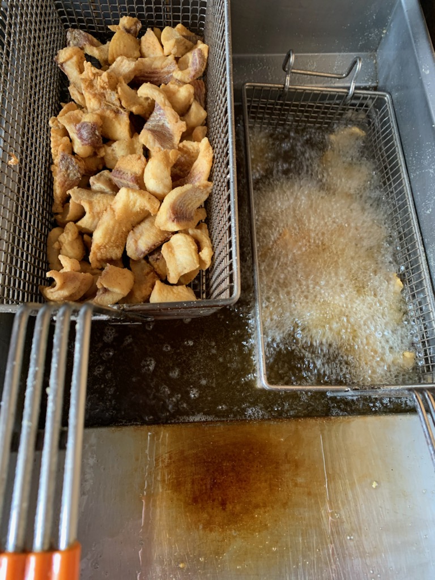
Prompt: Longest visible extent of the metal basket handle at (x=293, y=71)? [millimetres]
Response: 84 mm

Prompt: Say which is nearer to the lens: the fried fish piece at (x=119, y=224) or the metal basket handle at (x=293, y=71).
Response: The fried fish piece

